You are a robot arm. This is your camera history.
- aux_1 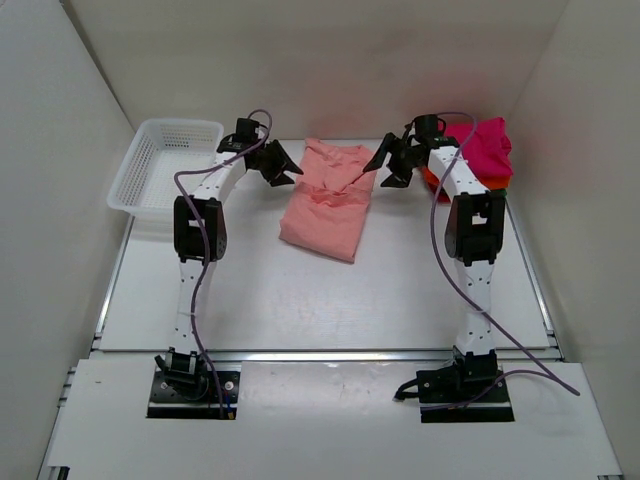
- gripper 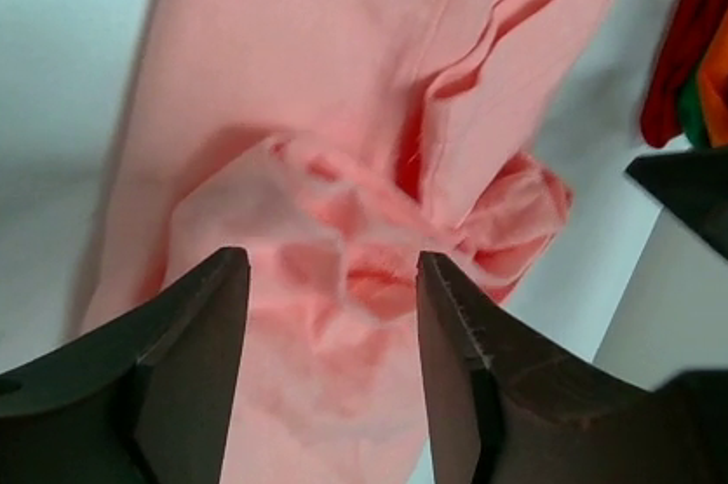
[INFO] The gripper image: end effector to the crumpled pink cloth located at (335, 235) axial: 32mm
